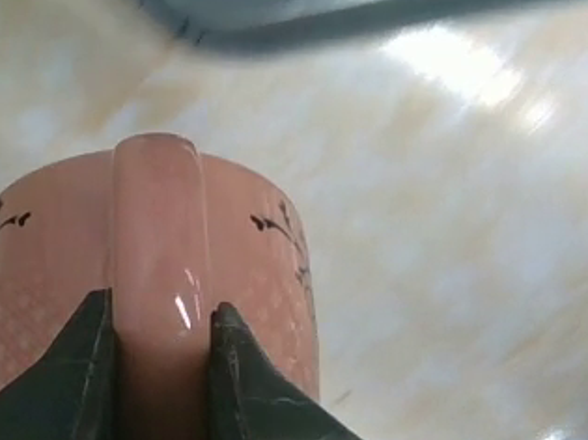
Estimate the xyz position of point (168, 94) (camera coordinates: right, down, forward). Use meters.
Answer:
(-0.047, -0.047, 0.295)

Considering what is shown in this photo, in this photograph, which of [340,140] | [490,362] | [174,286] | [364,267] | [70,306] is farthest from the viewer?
[490,362]

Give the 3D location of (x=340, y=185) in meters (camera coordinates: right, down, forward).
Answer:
(0.017, -0.013, 0.318)

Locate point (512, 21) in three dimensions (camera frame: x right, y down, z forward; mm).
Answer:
(76, -71, 304)

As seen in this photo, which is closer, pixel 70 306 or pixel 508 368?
pixel 70 306

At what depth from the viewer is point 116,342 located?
0.398 feet

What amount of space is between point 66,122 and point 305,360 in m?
0.169

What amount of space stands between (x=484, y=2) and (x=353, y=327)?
0.445 feet

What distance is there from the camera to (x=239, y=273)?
15.6 centimetres

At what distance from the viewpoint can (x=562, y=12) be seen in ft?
1.003

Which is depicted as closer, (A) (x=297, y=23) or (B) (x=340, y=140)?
(A) (x=297, y=23)

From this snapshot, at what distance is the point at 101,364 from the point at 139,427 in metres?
0.014

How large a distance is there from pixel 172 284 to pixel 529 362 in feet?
0.883

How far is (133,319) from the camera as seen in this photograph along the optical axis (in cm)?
11.9

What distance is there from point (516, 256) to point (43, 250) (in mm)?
227

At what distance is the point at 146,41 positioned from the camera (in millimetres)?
287

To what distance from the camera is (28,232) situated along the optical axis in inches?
6.44

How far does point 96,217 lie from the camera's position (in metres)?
0.161

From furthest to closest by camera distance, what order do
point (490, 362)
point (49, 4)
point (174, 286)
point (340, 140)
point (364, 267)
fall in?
point (490, 362)
point (364, 267)
point (340, 140)
point (49, 4)
point (174, 286)

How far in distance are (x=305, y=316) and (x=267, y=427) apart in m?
0.076

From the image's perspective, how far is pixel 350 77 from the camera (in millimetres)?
303

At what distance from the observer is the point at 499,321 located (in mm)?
350

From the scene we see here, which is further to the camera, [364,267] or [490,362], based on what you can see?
[490,362]
